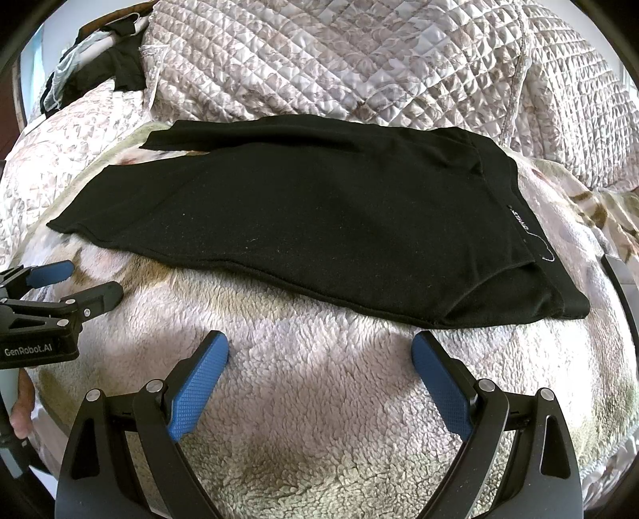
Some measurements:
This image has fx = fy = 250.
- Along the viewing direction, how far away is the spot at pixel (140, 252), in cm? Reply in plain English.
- Seen from the camera, the spot at pixel (140, 252) lies at a depth of 14.3 cm.
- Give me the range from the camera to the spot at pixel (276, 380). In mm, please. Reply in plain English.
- The z-distance from the camera to the spot at pixel (276, 380) is 97 mm.
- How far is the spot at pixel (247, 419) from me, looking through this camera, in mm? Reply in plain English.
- From the lens, the spot at pixel (247, 419) is about 85 mm away.
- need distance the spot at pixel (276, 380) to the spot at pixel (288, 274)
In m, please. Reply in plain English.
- The vector from the spot at pixel (276, 380) to the spot at pixel (288, 274) has a length of 0.053 m.
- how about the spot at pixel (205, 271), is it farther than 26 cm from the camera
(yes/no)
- No.
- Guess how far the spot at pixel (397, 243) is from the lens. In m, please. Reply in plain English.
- The z-distance from the camera to the spot at pixel (397, 243) is 0.142 m.
